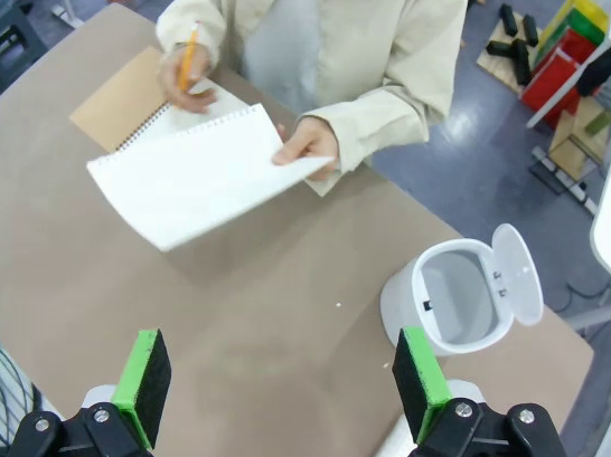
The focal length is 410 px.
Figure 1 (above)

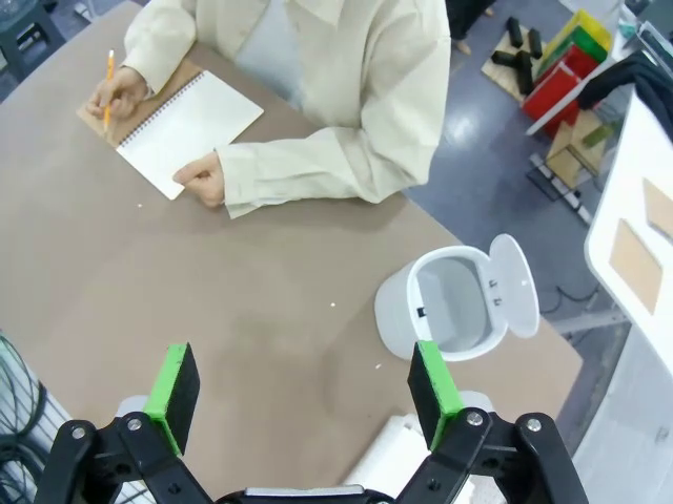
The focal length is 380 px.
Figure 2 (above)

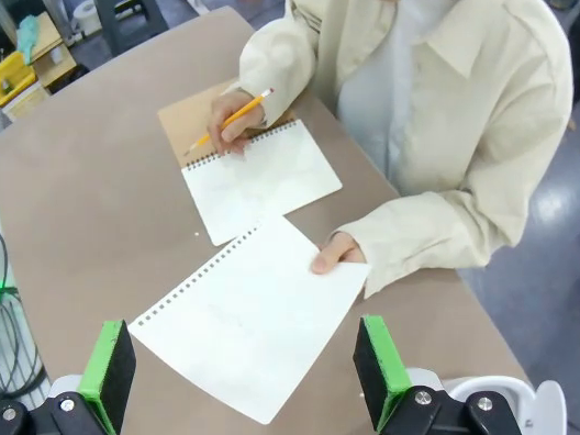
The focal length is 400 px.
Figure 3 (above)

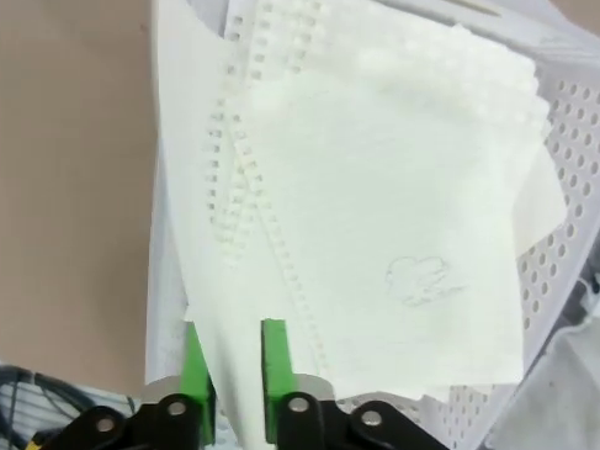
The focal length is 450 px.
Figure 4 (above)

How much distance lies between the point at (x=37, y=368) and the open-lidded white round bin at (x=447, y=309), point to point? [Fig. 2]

~619mm.

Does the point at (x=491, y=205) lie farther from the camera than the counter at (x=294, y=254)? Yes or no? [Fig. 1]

Yes.

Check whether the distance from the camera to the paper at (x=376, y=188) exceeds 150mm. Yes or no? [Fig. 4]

Yes.

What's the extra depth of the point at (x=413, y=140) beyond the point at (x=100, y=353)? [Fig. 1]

~101mm.

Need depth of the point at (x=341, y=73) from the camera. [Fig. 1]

~581mm.

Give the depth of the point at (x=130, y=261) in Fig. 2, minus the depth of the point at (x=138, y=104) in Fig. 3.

-173mm.

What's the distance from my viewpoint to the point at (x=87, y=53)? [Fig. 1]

~668mm.

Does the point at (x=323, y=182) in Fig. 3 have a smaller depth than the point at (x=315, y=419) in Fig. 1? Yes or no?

No.

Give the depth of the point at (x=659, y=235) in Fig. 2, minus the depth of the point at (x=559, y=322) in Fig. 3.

-593mm.

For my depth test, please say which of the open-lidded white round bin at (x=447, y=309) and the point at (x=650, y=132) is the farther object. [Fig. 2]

The point at (x=650, y=132).

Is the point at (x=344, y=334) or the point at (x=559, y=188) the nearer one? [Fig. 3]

The point at (x=344, y=334).

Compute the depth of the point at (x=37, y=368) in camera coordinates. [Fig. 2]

~426mm.

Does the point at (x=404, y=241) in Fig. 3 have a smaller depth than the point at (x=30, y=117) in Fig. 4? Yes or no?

No.

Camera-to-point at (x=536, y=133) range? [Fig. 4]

~229mm.

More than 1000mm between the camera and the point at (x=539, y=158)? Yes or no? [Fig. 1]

Yes.

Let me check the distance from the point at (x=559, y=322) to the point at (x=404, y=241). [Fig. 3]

~1363mm.

